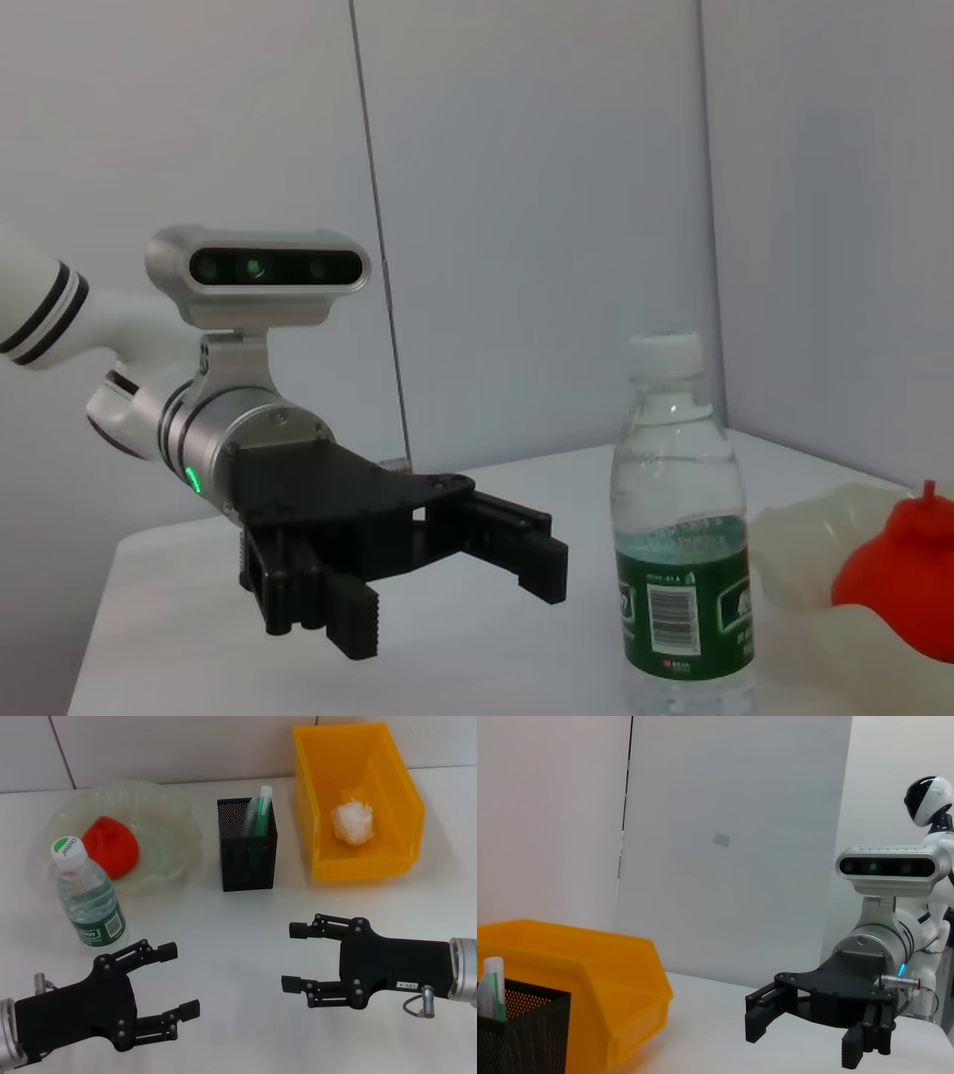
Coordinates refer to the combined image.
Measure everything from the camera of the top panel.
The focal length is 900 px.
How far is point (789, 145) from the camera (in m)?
0.793
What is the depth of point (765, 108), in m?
0.821
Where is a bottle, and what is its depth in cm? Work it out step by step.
Position in the image: (679, 568)
Edges: (613, 531), (746, 521)
Size in the image = sqrt((746 - 613)**2 + (531 - 521)**2) = 133 px
True size ~ 5.8 cm
Distance from the camera = focal length * true size / size in the image = 900 * 5.8 / 133 = 39.2 cm
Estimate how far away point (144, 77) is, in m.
0.763
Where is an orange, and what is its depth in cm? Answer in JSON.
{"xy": [902, 575], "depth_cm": 43.9}
